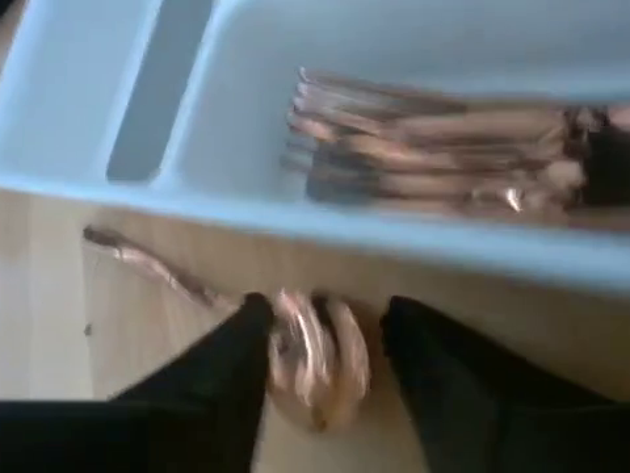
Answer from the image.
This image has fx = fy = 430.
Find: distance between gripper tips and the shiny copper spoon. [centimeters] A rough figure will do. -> 2
